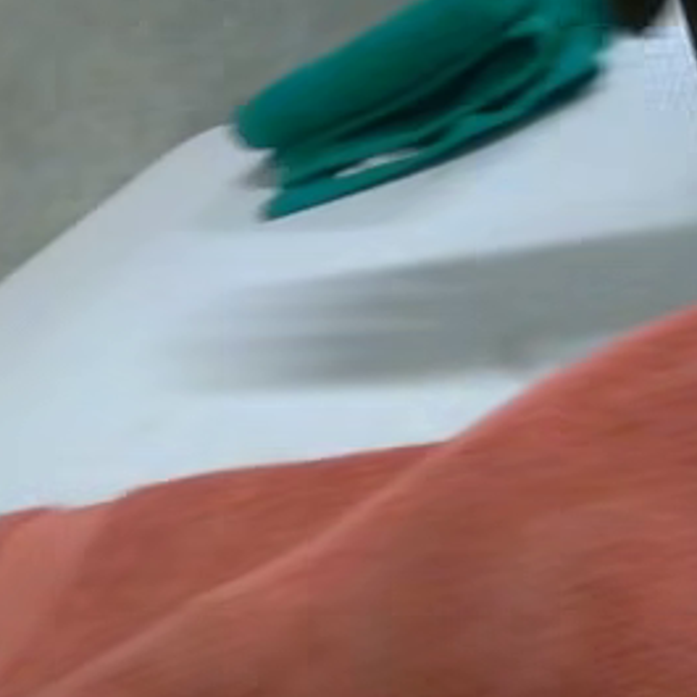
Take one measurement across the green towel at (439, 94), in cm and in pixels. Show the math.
Real size ≈ 8.5 cm
Endpoints: (394, 16), (471, 147)
Size in pixels = √((471 − 394)² + (147 − 16)²) = 152 px
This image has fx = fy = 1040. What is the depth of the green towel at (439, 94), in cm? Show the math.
Distance from the camera = focal length × real size ÷ size in pixels = 1040 × 8.5 ÷ 152 = 58.2 cm
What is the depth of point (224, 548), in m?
0.301
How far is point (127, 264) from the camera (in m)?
0.671
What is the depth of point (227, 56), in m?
1.031
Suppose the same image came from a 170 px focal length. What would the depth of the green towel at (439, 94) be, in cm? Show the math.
Distance from the camera = focal length × real size ÷ size in pixels = 170 × 8.5 ÷ 152 = 9.5 cm
